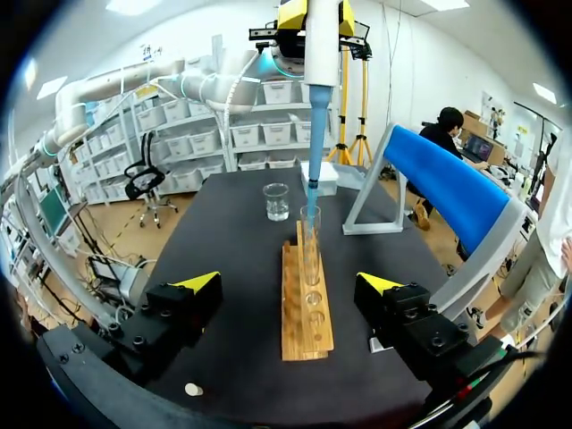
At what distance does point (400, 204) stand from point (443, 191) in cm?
24.1

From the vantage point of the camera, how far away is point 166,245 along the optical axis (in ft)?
1.407

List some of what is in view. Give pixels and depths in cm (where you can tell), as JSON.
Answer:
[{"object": "rack", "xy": [307, 308], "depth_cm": 21.6}, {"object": "clear test tube", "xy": [310, 237]}, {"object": "pipette", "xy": [320, 44]}]

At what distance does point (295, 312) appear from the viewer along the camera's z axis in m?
0.277

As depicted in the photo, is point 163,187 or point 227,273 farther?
point 163,187

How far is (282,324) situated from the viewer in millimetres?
260

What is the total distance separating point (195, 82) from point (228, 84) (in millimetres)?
160

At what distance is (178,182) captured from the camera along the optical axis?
1971 millimetres

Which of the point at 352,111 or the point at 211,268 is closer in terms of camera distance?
the point at 211,268

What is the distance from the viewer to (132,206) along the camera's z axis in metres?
2.048

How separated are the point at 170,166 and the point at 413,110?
3.508m

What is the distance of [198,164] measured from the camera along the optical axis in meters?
2.070

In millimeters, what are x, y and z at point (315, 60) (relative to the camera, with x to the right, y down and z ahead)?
(19, -105, 103)

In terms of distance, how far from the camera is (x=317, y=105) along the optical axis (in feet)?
0.406

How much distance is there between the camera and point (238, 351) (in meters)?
0.229

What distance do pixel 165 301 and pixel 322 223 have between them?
443mm

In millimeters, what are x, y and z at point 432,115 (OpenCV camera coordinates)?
(2215, -1445, 2037)

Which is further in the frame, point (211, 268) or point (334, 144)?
point (334, 144)
